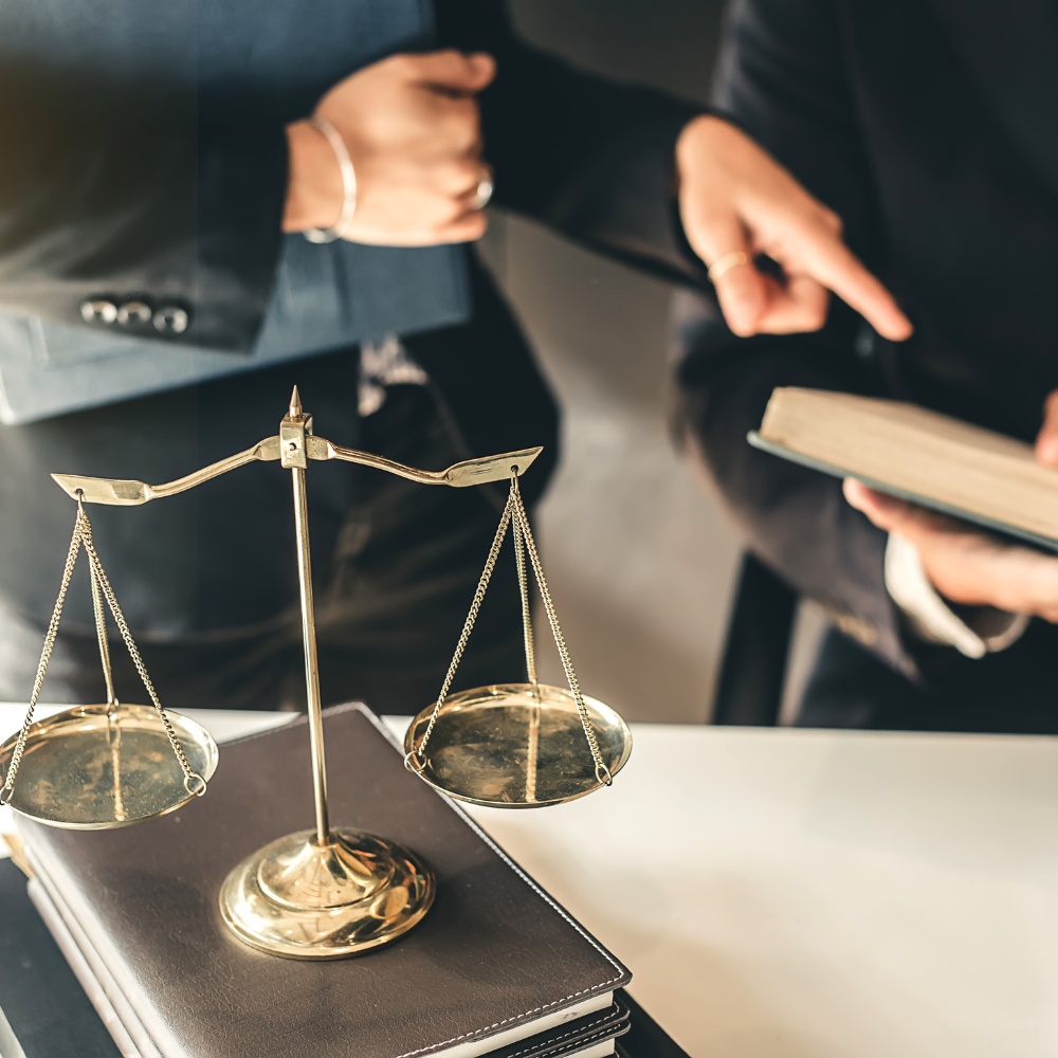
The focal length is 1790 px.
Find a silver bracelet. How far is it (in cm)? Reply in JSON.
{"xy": [346, 185], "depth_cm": 91.9}
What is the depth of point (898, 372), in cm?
99.5
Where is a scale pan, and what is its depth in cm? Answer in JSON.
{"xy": [516, 745], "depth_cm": 71.5}
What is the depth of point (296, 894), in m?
0.706
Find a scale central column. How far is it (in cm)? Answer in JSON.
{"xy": [322, 861], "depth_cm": 71.4}
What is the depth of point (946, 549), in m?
1.011
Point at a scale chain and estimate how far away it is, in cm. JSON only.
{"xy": [567, 666], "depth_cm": 69.3}
